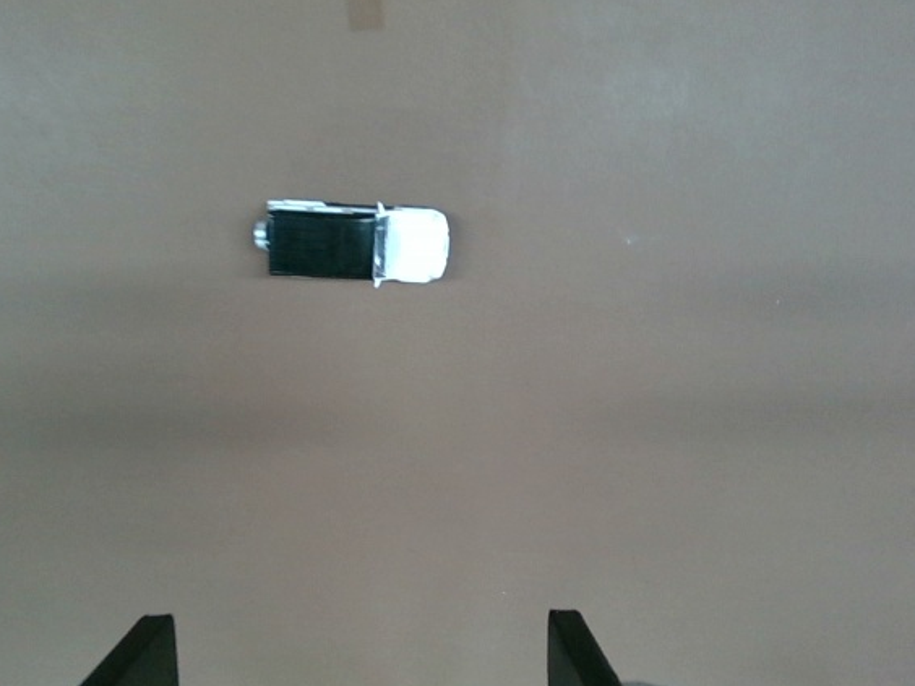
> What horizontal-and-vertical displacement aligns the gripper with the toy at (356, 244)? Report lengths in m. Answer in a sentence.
Along its own axes, the gripper should go toward the toy at (356, 244) by 0.023 metres left and 0.134 metres up.
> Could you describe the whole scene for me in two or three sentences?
A small toy vehicle, white at one end and dark along the rest, sits on a plain brownish-grey surface seen from above. Two dark gripper fingers poke in from the bottom edge, and a small tan patch shows at the top. The rest of the surface is mostly empty.
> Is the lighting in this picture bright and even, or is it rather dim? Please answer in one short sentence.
The lighting is rather dim, with soft darker bands across the surface.
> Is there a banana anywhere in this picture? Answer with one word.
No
